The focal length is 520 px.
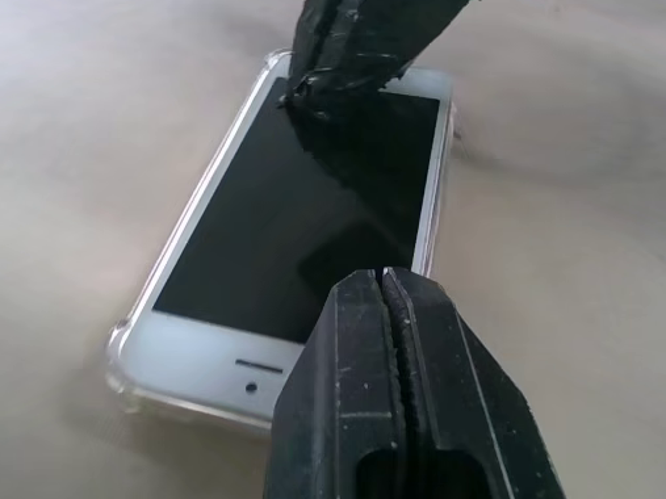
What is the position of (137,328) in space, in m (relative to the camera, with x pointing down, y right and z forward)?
(0.016, -0.039, 0.103)

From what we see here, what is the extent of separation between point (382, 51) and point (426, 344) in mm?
89

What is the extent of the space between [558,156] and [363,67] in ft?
0.22

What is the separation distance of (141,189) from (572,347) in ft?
0.36

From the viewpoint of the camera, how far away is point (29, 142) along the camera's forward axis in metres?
0.14

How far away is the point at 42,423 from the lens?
0.09 m

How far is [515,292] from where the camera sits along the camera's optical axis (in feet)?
0.40

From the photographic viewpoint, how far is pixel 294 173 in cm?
13.2

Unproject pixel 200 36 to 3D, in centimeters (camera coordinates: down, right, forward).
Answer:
(-7.1, -4.4, 17.3)

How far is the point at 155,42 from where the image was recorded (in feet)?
0.55

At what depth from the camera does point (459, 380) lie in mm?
63

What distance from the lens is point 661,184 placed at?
153mm

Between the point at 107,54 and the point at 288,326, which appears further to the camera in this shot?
the point at 107,54

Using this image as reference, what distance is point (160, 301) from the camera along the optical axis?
10.7 centimetres

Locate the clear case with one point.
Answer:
(125, 365)

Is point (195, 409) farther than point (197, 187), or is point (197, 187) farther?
point (197, 187)

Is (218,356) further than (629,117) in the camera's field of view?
No

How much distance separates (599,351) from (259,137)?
0.10m
